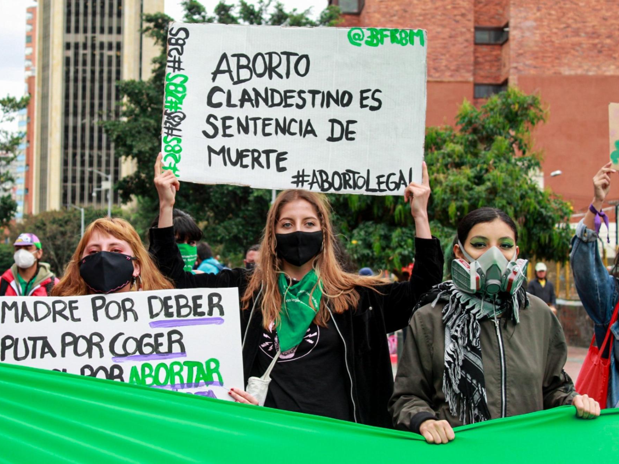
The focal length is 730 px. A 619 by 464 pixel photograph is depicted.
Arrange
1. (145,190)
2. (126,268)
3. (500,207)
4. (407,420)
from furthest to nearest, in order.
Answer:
(145,190)
(500,207)
(126,268)
(407,420)

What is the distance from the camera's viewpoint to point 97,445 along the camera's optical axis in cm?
257

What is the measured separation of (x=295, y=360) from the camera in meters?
3.00

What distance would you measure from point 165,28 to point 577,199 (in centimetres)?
2197

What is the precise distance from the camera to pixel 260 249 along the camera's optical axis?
346 centimetres

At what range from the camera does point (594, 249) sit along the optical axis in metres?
3.51

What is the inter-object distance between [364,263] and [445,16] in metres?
25.1

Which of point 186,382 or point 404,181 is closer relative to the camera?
point 186,382

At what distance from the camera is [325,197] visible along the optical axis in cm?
373

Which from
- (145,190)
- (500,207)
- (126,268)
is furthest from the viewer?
(145,190)

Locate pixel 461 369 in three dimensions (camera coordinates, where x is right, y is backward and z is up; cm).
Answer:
(57, -275, -51)

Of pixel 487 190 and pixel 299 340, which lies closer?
pixel 299 340

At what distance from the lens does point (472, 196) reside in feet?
62.1

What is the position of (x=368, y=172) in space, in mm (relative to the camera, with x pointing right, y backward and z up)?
(302, -3735, 306)

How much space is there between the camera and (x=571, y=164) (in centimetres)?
3750

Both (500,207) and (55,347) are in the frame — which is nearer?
(55,347)

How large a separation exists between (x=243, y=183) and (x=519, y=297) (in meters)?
1.52

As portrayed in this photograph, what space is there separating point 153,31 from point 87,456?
25.7m

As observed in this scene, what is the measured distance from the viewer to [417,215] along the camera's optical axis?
129 inches

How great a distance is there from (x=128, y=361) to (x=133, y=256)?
0.48 meters

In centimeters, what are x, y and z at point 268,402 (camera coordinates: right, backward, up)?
(-17, -296, -69)

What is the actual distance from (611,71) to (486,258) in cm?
4018

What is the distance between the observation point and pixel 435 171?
20114 millimetres
